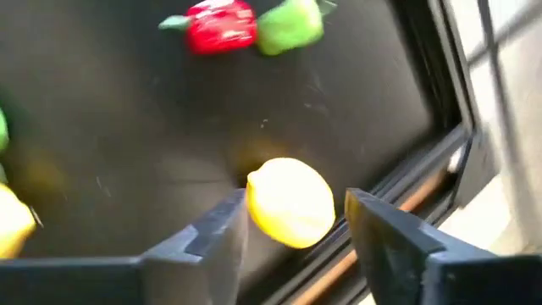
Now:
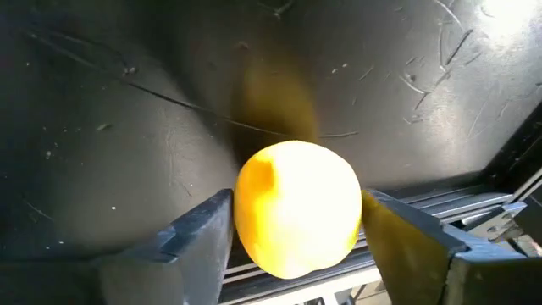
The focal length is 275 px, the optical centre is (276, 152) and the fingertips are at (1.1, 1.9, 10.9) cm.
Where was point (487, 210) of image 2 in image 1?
[461, 148]
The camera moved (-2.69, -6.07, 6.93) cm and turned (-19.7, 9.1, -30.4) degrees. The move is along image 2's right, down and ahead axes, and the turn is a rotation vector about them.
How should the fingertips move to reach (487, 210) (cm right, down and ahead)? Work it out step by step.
Match in image 1: (461, 148)
Lens distortion: small
With the camera's turn undone = (461, 148) rotated by (19.7, -9.1, 30.4) degrees = (408, 137)
Parallax in x = 408 - 487 = -79 px
Pixels from centre = 408 - 276 = 132 px
Depth = (focal length · move right - pixels from centre · move ahead) / parallax = (275 · (-2.69) - 132 · 6.93) / (-79) = (-739.75 - 914.76) / (-79) = -1654.51 / (-79) = 20.9 cm
Right of the camera ≈ 16.2 cm
Down from the camera ≈ 4.5 cm
Offset = (right, down, depth) - fingertips = (16.2, 4.5, 20.9) - (1.1, 1.9, 10.9) = (15.1, 2.6, 10.0) cm
Would the fingertips close on that exact spot? no
